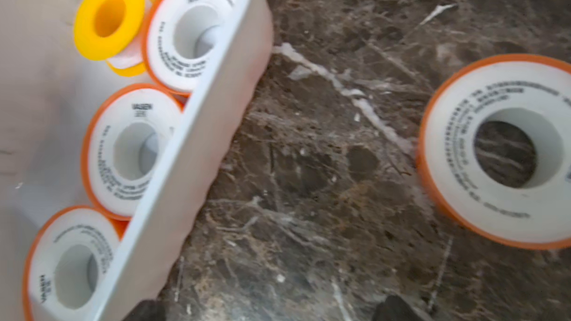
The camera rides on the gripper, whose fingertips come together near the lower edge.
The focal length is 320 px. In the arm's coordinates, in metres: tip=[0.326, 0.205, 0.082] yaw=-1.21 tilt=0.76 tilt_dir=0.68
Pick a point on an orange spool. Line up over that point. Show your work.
Orange spool: pixel (528, 151)
Where the gripper would land: (311, 276)
Offset right in the picture ≈ 0.101 m
Offset up in the picture ≈ 0.055 m
Picture right, in the arm's axes = (cos(yaw), sin(yaw)) = (cos(-1.21), sin(-1.21)) = (0.353, -0.936)
Picture up, in the arm's axes = (-sin(yaw), cos(yaw)) = (0.936, 0.353)
Move = offset right × picture right + offset up × picture up = 0.101 × (0.353, -0.936) + 0.055 × (0.936, 0.353) = (0.087, -0.075) m
Target = tip + move = (0.326, 0.205) + (0.087, -0.075) = (0.413, 0.130) m
Length of the move = √(0.087² + (-0.075)²) = 0.115 m
Lined up already (within 0.02 m)? 0.115 ≥ 0.02, so no
